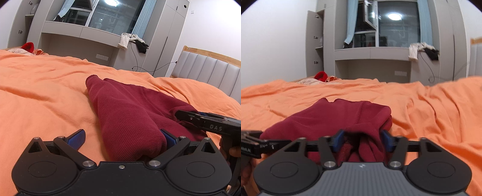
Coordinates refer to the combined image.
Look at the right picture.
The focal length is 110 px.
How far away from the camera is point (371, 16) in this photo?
1939 millimetres

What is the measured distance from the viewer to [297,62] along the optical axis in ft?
6.040

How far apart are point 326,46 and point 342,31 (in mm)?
523

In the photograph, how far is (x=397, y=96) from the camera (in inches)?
18.96

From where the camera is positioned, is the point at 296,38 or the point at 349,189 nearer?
the point at 349,189

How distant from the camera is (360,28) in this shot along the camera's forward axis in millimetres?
2304

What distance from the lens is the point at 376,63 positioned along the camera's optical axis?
2.358 meters

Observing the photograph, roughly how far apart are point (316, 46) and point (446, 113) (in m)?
2.707

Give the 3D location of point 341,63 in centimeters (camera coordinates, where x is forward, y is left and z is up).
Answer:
(228.4, 47.7, 93.0)

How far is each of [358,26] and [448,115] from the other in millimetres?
2844

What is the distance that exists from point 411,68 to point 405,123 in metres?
1.706

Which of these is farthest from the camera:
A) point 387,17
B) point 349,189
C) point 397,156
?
point 387,17

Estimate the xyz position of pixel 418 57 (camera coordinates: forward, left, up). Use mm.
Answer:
(1525, -904, 791)

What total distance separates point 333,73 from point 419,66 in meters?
1.638

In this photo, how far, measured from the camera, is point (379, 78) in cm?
246.5

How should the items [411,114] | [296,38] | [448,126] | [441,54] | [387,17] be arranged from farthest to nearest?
[387,17] → [296,38] → [441,54] → [411,114] → [448,126]

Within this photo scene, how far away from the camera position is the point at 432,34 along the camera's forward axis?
5.207 ft

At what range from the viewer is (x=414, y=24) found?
1990mm

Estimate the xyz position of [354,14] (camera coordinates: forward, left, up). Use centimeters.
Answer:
(196.0, 21.0, 213.8)

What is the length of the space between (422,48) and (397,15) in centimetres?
142.4

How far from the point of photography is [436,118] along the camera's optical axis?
0.917ft

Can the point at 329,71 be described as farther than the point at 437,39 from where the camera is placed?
Yes
